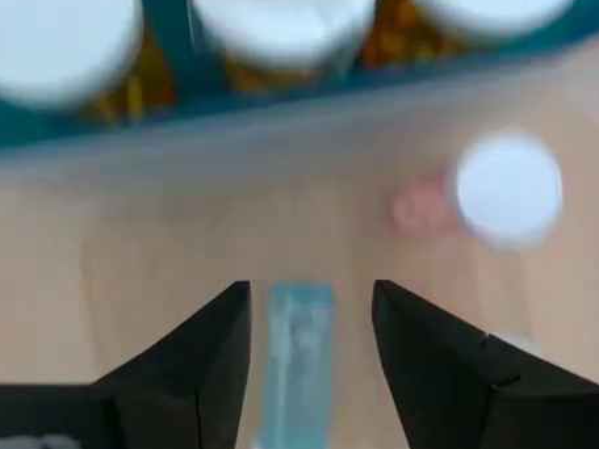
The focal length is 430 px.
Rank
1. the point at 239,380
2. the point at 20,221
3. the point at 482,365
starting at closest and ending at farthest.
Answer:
the point at 482,365 → the point at 239,380 → the point at 20,221

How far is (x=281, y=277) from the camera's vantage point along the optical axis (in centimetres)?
16.4

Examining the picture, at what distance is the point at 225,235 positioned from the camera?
16.2cm

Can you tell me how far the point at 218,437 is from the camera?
6.9cm

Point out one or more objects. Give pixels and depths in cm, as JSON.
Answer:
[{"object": "slim teal bottle", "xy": [300, 353], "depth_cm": 16.3}, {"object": "pink bottle", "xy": [506, 189], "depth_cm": 10.6}]

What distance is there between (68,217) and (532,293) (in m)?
0.18

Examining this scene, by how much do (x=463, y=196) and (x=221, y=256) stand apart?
0.300 ft

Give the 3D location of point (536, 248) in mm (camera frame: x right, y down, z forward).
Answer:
(92, 9, 172)

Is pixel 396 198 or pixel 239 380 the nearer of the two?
pixel 239 380

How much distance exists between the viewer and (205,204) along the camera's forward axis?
0.530 ft

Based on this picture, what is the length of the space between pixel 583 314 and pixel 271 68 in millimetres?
156

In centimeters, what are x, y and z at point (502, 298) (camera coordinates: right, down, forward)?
(7.8, 2.9, 17.0)

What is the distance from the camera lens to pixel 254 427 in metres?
0.16

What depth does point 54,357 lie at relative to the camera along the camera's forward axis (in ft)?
0.51

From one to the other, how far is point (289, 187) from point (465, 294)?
80 millimetres

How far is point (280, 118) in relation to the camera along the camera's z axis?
0.541ft

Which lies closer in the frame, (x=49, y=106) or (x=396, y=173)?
(x=49, y=106)

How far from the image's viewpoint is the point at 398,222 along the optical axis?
0.544 ft
